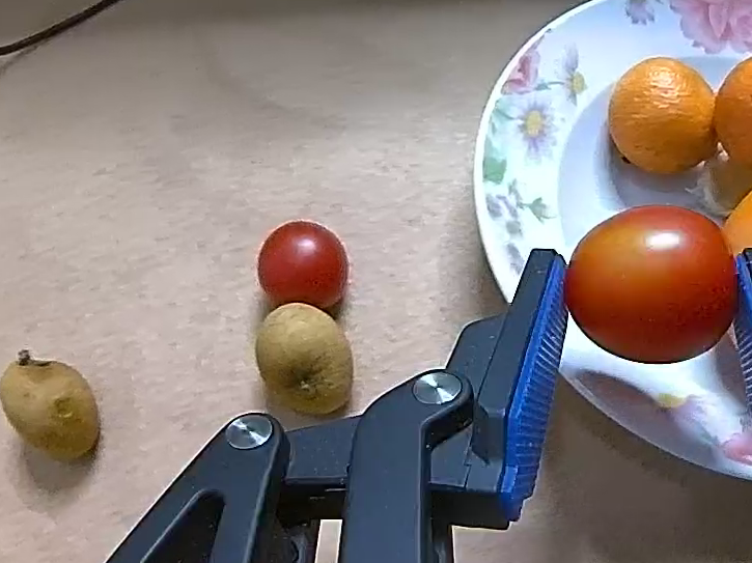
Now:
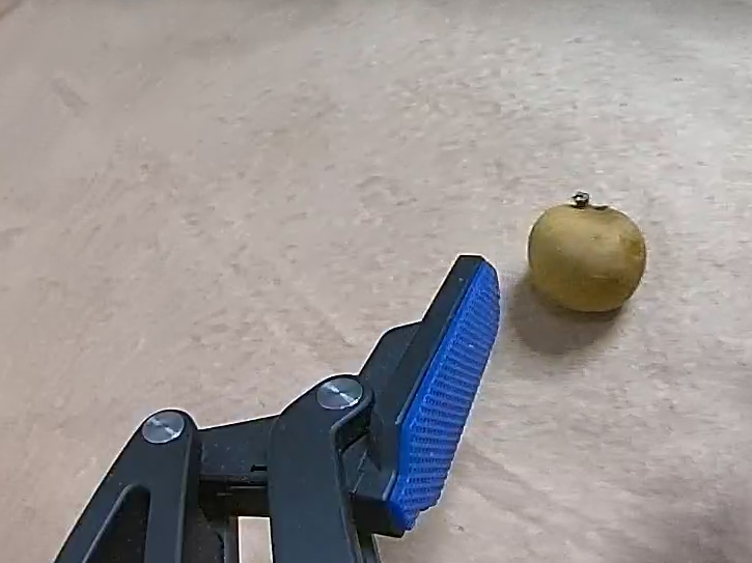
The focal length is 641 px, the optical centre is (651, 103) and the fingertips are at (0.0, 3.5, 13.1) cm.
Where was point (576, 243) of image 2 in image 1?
[13, 400]
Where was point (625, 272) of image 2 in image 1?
[57, 428]
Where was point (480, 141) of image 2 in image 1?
[15, 285]
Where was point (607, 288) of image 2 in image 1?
[51, 441]
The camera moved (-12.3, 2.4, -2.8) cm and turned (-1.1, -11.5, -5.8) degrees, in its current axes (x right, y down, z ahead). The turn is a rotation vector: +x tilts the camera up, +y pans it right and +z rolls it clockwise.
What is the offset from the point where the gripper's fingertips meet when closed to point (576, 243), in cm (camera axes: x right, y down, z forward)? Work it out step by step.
In image 1: (13, 400)
Lens distortion: too large to triangulate
Estimated depth ≈ 14.1 cm
Right of the camera = (x - centre x) * depth / focal length = (576 - 651) * 14.1 / 641 = -1.6 cm
Down from the camera = (y - centre y) * depth / focal length = (243 - 103) * 14.1 / 641 = 3.1 cm
From the fingertips = (right, down, depth) - fingertips = (-1.6, 3.1, 14.1) - (0.0, 3.5, 13.1) = (-1.6, -0.4, 1.0) cm
Between the fingers? maybe
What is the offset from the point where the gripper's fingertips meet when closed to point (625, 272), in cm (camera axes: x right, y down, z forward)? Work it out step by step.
In image 1: (57, 428)
Lens distortion: too large to triangulate
Estimated depth ≈ 14.4 cm
Right of the camera = (x - centre x) * depth / focal length = (625 - 651) * 14.4 / 641 = -0.6 cm
Down from the camera = (y - centre y) * depth / focal length = (272 - 103) * 14.4 / 641 = 3.8 cm
From the fingertips = (right, down, depth) - fingertips = (-0.6, 3.8, 14.4) - (0.0, 3.5, 13.1) = (-0.6, 0.3, 1.3) cm
Between the fingers? maybe
